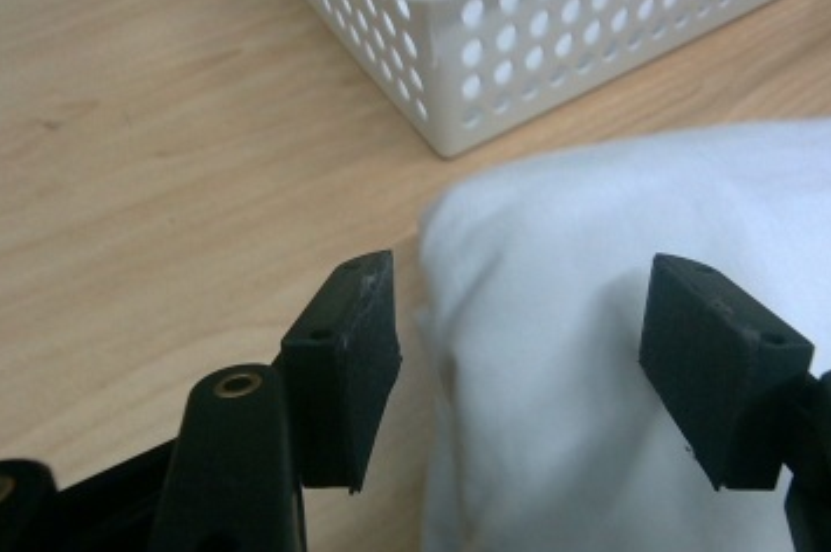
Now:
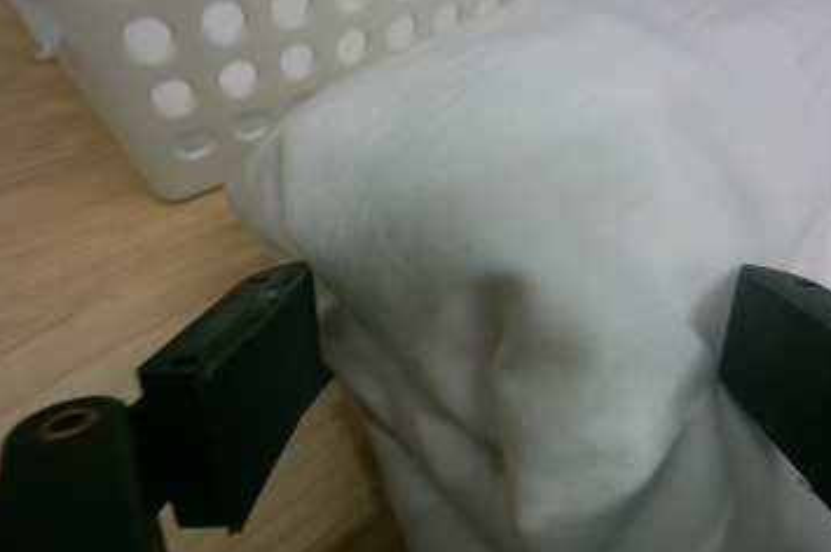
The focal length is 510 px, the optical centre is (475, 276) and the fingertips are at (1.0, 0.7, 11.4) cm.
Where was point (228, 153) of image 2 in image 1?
[485, 123]
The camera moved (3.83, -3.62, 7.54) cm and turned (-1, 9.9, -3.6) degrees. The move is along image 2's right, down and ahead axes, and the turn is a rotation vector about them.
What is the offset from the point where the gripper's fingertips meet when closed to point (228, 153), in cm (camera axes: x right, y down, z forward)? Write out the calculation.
Same point in image 1: (485, 123)
Lens distortion: small
Corrected for the turn = (485, 123) rotated by (1, -9.9, 3.6) degrees = (406, 110)
Parallax in x = 406 - 228 = 178 px
Pixels from centre = 406 - 475 = -69 px
Depth = (focal length * move right - pixels from centre * move ahead) / parallax = (510 * 3.83 - (-69) * 7.54) / 178 = (1953.3 - (-520.26)) / 178 = 2473.56 / 178 = 13.9 cm
Right of the camera = (x - centre x) * depth / focal length = (228 - 475) * 13.9 / 510 = -6.7 cm
Down from the camera = (y - centre y) * depth / focal length = (153 - 276) * 13.9 / 510 = -3.4 cm
Offset = (right, down, depth) - fingertips = (-6.7, -3.4, 13.9) - (1.0, 0.7, 11.4) = (-7.7, -4.1, 2.5) cm
Would closing now pinch that exact spot? no
